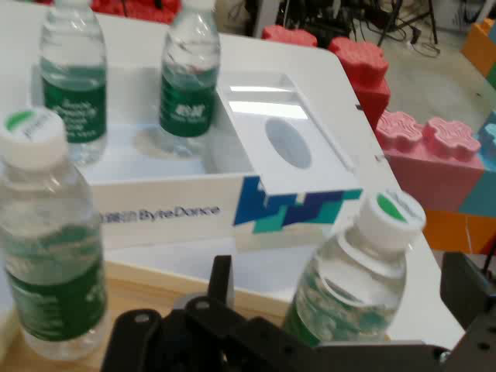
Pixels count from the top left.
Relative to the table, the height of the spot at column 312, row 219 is 2.0 centimetres.
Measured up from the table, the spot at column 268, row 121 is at 7.7 centimetres.
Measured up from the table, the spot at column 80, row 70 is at 11.9 centimetres.
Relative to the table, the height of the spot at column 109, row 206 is 5.8 centimetres.
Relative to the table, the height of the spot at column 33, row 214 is 15.3 centimetres.
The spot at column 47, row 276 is 10.9 centimetres above the table.
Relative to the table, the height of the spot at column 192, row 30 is 15.6 centimetres.
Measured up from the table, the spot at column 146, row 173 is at 0.0 centimetres.
